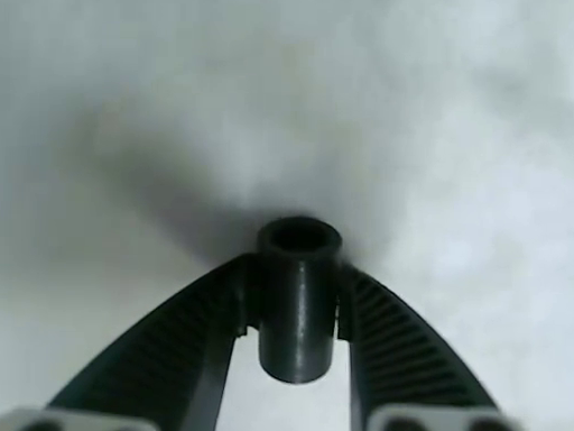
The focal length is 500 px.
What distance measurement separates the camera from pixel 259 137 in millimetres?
118

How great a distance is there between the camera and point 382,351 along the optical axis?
0.322 feet

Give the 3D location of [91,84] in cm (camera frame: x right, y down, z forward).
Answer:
(-4.4, -2.9, 11.3)

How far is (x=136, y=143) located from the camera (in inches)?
4.76

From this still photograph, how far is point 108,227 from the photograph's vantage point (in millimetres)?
134

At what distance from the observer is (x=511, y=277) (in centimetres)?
13.3

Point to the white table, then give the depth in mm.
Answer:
(91,44), 108 mm

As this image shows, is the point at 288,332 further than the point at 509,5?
Yes

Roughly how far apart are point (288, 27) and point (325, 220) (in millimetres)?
48

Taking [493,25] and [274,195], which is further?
[274,195]

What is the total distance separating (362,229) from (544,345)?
2.53 inches

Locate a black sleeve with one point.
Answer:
(298,320)

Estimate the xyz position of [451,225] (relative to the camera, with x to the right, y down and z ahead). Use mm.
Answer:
(41, 2, 127)

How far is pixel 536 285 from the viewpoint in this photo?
5.28 inches

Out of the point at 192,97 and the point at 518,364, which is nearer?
the point at 192,97

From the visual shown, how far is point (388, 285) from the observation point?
0.454 ft

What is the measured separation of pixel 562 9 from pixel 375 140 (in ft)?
0.148

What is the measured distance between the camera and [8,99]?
116mm

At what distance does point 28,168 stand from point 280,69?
0.068 metres
